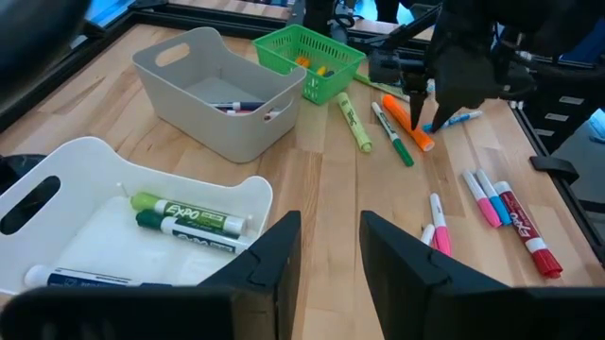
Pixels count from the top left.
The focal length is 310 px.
Someone meant to say 'the left one' of the cap at x=144, y=201 and the orange highlighter at x=391, y=105, as the camera sees them, but said 'the right one' by mistake. Which did they intend, the cap at x=144, y=201 or the orange highlighter at x=391, y=105?
A) the cap
B) the orange highlighter
A

With only the camera's flash lighting them and equally reflective surfaces, which should I tell someone will look dimmer, the orange highlighter at x=391, y=105 or the cap at x=144, y=201?
A) the cap
B) the orange highlighter
B

If someone pokes the right side of the orange highlighter at x=391, y=105 from the camera's perspective, does it slide farther or closer with respect to the pink Expo marker at x=486, y=207?
A) farther
B) closer
A

If someone denied that the cap at x=144, y=201 is farther from the camera than the orange highlighter at x=391, y=105, would they be right or wrong?
A) right
B) wrong
A

Pick the item nearer the photo's left edge: the cap at x=144, y=201 or the pink Expo marker at x=486, y=207?
A) the pink Expo marker
B) the cap
B

Using screen coordinates where y increases downward, is the dy needed to move a cursor from the cap at x=144, y=201 to the orange highlighter at x=391, y=105 positive or negative?
A) negative
B) positive
A

